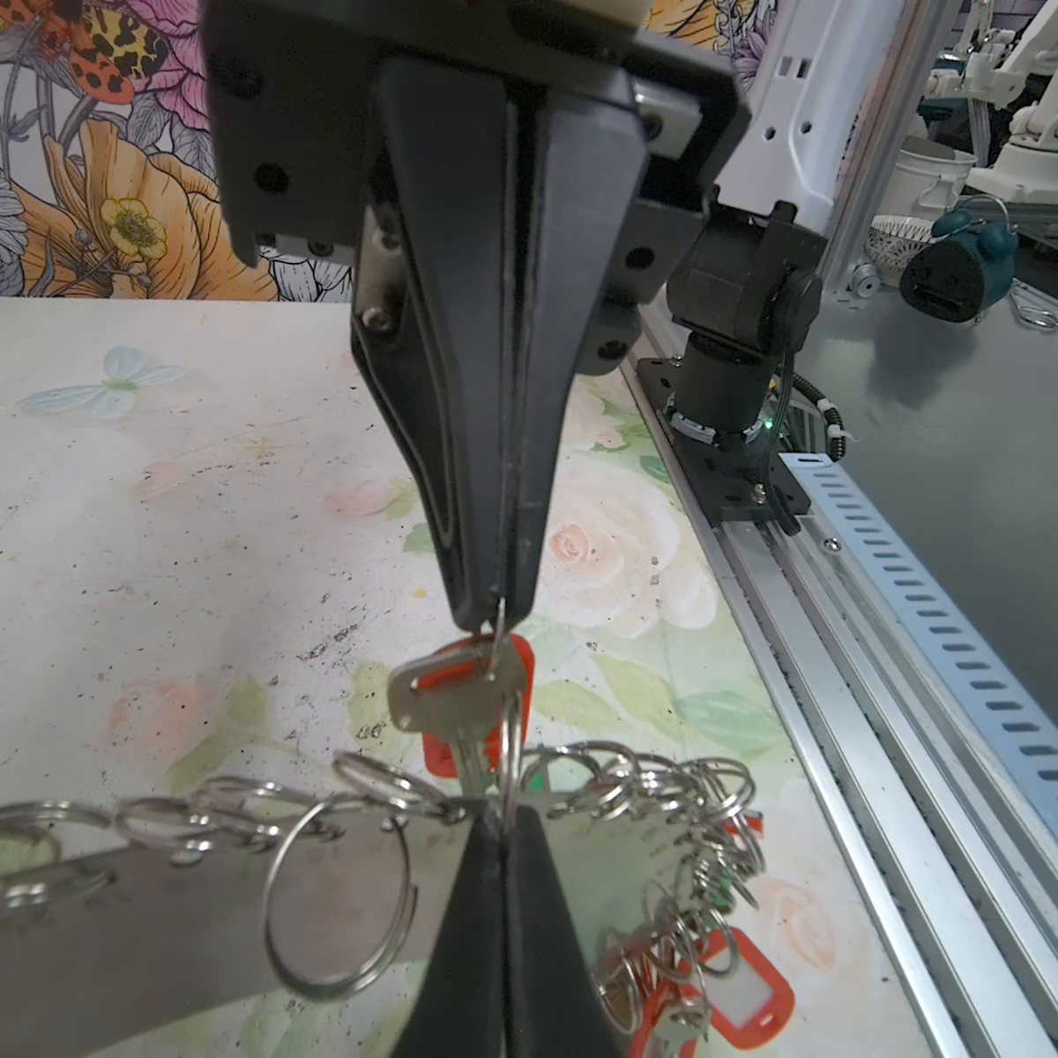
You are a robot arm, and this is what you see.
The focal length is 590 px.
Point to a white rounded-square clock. This photo doesn't show any white rounded-square clock.
Please work out how wide the teal clock is. (Unit: cm) Tell me briefly. About 9.2 cm, judging by the image.
Point to a silver key, then give the depth in cm. 457,702, 10.2 cm
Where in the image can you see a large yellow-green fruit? I can't see the large yellow-green fruit here.
